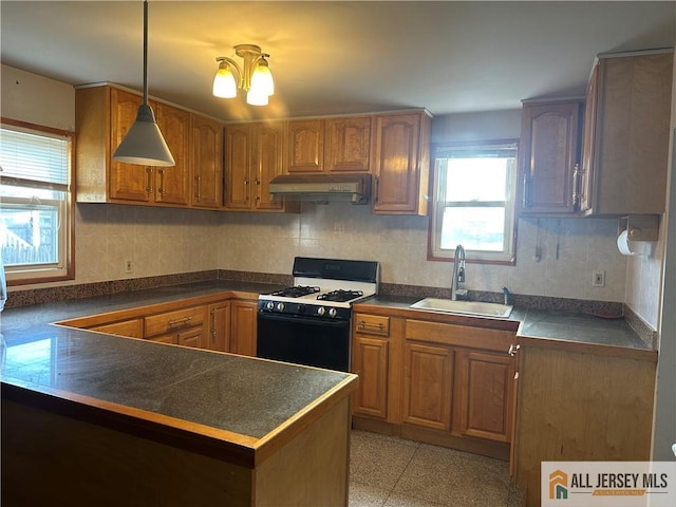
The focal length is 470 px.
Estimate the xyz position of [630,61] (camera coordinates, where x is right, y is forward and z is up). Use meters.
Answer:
(1.35, 2.17, 0.89)

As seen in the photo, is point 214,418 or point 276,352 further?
point 276,352

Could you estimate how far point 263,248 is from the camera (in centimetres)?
416

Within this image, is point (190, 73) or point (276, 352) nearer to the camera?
point (190, 73)

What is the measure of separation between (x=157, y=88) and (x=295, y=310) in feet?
5.57

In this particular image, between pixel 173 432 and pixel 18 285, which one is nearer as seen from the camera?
pixel 173 432

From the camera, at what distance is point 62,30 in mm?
2096

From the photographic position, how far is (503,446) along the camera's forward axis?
2900 millimetres

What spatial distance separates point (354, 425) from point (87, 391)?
2.27 m

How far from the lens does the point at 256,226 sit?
419 cm

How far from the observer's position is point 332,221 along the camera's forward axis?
3.88 meters

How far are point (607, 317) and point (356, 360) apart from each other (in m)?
1.62

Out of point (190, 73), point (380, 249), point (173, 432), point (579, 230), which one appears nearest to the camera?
point (173, 432)

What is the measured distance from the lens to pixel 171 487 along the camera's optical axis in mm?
1198

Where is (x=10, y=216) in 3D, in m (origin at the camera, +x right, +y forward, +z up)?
(-1.90, 2.71, 0.22)

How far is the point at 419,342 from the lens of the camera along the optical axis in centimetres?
302

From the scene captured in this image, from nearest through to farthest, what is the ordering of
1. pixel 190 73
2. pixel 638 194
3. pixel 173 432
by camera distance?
pixel 173 432 < pixel 638 194 < pixel 190 73

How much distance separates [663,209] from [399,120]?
1.76 m

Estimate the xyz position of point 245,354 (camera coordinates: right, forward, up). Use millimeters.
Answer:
(-695, 3531, -759)

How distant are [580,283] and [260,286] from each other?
2408 millimetres

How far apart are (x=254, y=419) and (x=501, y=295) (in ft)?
8.40

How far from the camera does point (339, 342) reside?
125 inches

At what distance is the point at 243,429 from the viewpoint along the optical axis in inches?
45.2
